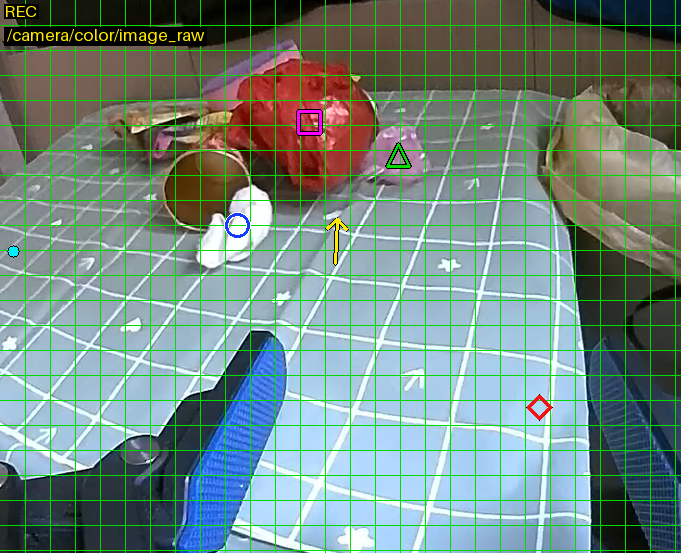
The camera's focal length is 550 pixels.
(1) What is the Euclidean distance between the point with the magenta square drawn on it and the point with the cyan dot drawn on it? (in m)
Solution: 0.312 metres
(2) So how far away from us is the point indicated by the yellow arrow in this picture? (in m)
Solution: 0.412 metres
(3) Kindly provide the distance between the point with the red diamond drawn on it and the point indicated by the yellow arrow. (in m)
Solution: 0.215 metres
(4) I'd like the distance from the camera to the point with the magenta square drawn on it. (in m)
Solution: 0.387 metres
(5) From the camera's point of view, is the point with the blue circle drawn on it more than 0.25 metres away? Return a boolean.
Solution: true
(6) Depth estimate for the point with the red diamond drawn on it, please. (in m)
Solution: 0.254 metres
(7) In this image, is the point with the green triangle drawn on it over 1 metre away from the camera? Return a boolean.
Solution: false
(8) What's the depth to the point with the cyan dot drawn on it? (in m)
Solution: 0.456 metres
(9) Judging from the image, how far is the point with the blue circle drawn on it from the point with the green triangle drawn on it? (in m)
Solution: 0.138 metres
